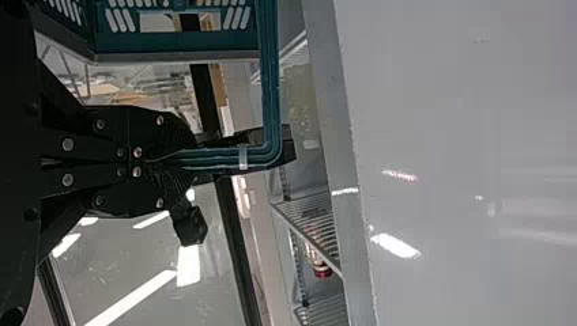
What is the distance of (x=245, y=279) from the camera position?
724 mm

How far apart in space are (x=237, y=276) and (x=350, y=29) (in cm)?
68.1

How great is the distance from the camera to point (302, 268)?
722mm

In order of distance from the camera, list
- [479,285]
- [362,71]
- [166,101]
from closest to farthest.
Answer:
[362,71], [479,285], [166,101]

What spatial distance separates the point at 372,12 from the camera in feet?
0.560

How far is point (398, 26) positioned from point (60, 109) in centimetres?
17.5

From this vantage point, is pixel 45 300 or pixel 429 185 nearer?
pixel 429 185

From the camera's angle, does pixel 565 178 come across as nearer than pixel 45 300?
Yes

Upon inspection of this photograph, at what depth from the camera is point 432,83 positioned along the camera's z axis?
185 mm

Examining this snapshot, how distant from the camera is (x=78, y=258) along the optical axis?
2.406 feet

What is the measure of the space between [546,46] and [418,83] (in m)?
0.104

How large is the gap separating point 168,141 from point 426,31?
166mm

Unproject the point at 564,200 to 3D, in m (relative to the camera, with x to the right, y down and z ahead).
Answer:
(0.212, 0.030, 0.225)

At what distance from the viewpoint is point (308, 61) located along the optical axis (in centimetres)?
51.1

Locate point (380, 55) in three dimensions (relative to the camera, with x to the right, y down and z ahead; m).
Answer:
(0.054, -0.064, 0.175)

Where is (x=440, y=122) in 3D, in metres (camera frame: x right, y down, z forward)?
(0.098, -0.025, 0.190)

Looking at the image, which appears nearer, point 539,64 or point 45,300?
point 539,64

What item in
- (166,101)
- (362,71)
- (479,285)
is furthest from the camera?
(166,101)

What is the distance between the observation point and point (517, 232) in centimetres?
21.8

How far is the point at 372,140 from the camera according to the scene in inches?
7.08

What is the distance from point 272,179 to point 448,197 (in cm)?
52.2

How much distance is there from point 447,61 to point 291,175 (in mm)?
529

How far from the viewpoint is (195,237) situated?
422mm
